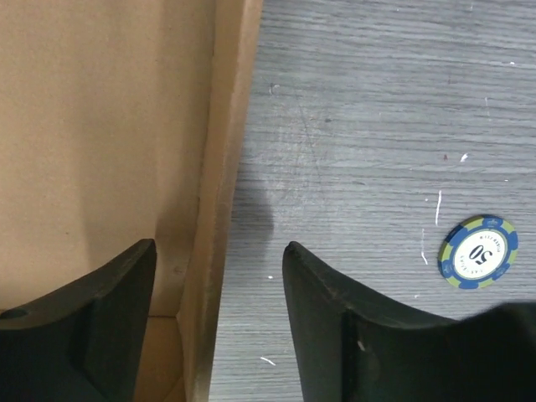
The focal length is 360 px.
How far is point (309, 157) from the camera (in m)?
0.16
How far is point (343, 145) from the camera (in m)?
0.16
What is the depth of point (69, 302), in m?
0.08
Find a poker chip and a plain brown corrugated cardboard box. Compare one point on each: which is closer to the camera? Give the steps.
Poker chip: pixel (478, 249), depth ≈ 17.9 cm
Plain brown corrugated cardboard box: pixel (59, 105), depth ≈ 13.7 cm
Compare the depths: 13.7 < 17.9
Closer to the camera: plain brown corrugated cardboard box
